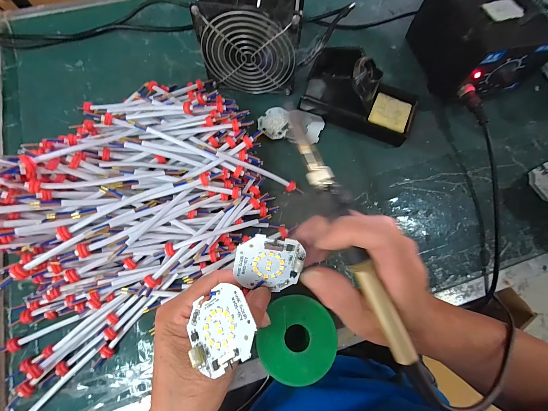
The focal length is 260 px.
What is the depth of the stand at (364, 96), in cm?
33.3
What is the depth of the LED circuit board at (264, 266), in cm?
18.1
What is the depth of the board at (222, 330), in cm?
16.0
